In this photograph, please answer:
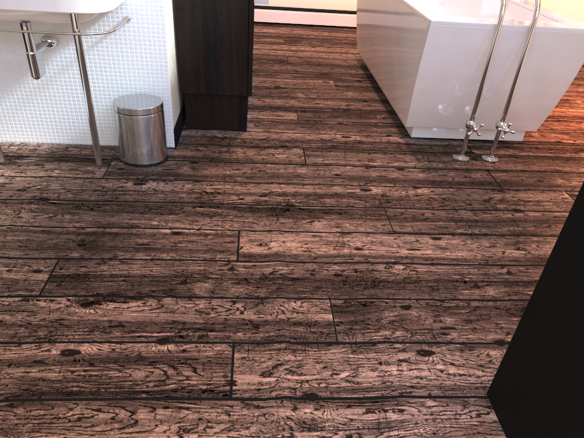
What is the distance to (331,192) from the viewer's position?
241cm

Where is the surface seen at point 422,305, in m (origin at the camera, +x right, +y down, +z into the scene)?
(0.43, 0.28, 1.76)

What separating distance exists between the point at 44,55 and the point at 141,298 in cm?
138

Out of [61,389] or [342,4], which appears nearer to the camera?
[61,389]

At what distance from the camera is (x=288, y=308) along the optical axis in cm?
171

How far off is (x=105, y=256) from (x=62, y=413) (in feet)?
2.19

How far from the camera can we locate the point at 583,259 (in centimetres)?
104

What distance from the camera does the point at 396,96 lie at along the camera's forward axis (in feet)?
10.2

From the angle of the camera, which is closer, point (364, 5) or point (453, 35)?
point (453, 35)

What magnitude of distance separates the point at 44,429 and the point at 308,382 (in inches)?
25.9

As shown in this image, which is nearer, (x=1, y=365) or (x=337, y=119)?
(x=1, y=365)

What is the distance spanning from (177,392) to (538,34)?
2.24 metres

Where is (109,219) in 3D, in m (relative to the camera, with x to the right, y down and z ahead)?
(-0.70, 0.00, 2.11)

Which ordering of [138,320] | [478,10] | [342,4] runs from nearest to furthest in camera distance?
1. [138,320]
2. [478,10]
3. [342,4]

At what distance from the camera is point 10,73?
8.22 feet

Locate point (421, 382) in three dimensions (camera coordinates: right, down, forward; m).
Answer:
(0.35, 0.45, 1.48)

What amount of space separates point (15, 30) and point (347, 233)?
1463 millimetres

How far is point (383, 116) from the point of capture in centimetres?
335

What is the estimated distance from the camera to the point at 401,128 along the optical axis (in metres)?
3.18

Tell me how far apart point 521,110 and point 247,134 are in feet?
4.74

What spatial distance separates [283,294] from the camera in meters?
1.77

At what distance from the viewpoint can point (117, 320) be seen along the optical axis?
1623mm

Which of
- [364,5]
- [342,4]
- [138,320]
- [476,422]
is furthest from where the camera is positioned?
[342,4]
